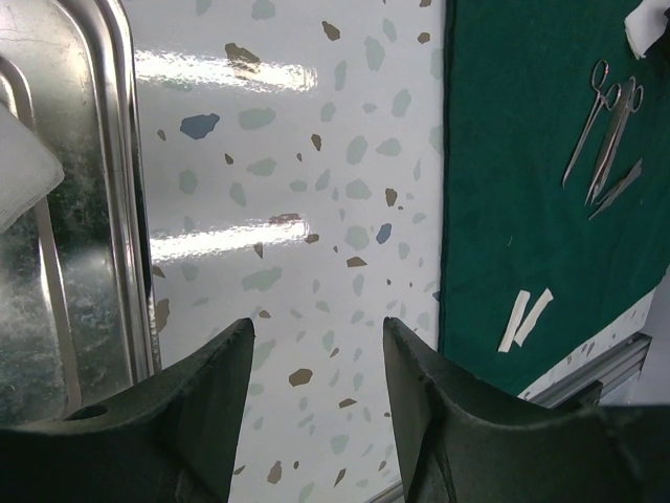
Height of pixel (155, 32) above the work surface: 0.0 inches
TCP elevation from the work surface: 4.0 inches
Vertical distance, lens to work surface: 8.4 inches
